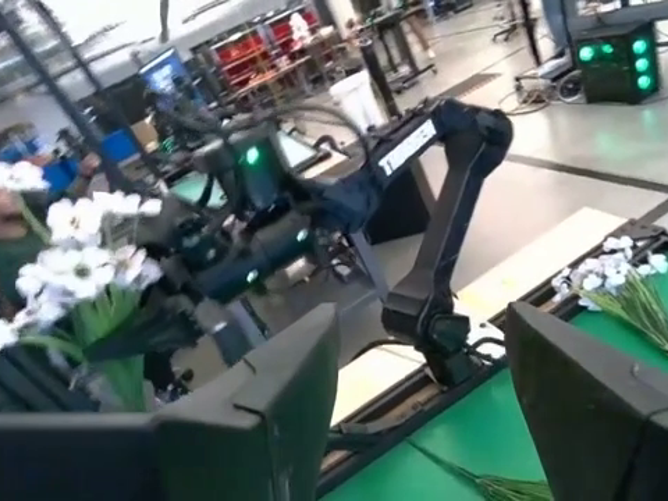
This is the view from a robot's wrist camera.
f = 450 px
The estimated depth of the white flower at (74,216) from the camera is 33.4 cm.
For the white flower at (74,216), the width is 4.0 cm.
